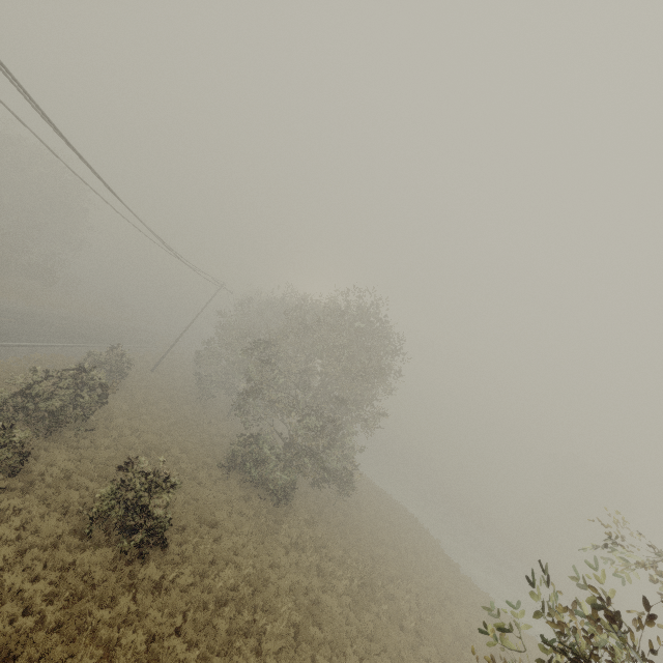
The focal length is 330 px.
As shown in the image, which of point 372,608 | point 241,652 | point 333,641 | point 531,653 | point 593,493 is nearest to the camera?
point 241,652

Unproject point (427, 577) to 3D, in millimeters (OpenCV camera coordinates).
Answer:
(6174, 15853, 21359)

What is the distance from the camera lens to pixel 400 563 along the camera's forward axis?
22.2m

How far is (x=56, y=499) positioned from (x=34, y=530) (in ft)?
4.62

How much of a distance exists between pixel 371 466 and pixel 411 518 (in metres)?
22.0

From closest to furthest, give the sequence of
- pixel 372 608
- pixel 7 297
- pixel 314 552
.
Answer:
pixel 372 608 < pixel 314 552 < pixel 7 297

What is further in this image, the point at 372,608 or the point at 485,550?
the point at 485,550

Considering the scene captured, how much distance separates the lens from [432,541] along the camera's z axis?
3011 cm

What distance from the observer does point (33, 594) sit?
8344mm

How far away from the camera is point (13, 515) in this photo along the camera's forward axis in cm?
1059

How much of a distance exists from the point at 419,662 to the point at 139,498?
1329cm

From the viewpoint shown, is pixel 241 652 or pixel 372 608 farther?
pixel 372 608

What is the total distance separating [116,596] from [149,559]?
194cm

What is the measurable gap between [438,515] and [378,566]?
1215 inches

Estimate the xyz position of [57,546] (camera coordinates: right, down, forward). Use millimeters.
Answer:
(-7981, 6261, 9656)

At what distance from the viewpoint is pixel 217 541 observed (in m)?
14.7

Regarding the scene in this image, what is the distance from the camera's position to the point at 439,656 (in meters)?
15.2

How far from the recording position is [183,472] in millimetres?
18094

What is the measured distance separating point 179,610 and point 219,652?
1640 millimetres

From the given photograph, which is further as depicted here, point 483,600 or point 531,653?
point 483,600

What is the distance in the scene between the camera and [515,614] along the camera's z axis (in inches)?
171
